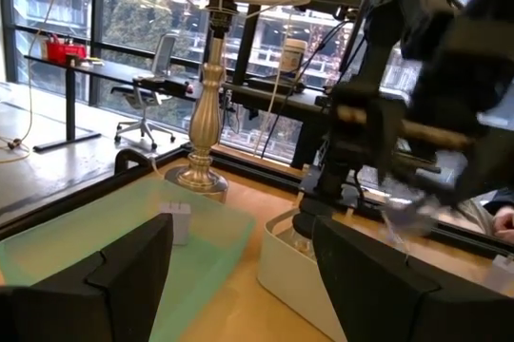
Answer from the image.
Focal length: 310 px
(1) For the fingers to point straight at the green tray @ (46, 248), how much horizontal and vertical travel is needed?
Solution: Left: 19.7 cm and down: 13.9 cm
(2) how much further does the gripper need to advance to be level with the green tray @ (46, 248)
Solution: 19.5 cm
